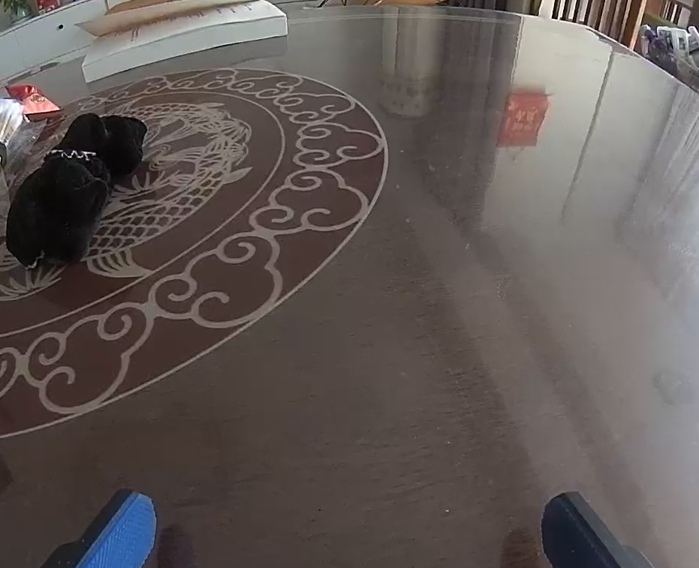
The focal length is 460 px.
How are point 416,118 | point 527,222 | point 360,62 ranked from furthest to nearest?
point 360,62 → point 416,118 → point 527,222

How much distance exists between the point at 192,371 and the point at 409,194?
0.127 meters

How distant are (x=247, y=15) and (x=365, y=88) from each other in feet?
0.686

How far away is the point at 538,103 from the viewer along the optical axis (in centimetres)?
31.0

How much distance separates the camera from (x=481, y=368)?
0.480 feet

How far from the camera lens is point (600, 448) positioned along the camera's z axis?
4.92 inches

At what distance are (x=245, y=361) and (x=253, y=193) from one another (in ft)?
0.315

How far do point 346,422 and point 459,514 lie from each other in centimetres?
4.3

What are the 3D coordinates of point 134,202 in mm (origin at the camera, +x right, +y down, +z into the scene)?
(-107, -45, 215)

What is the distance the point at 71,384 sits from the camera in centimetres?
14.0

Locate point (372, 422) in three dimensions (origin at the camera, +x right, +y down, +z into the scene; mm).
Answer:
(7, 41, 132)

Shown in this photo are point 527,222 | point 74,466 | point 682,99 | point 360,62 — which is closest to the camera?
point 74,466

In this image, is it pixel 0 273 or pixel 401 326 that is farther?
pixel 0 273

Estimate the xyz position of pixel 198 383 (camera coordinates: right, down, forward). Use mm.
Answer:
(-49, 31, 141)

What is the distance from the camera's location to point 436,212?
0.204 m

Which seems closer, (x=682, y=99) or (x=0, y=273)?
(x=0, y=273)

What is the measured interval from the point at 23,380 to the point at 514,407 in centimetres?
17.6

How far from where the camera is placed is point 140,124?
0.227m

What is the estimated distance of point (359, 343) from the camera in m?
0.153

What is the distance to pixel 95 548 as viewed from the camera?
0.072 metres

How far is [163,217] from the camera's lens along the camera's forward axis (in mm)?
204

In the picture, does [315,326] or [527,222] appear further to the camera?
[527,222]

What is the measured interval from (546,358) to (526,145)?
0.160 metres
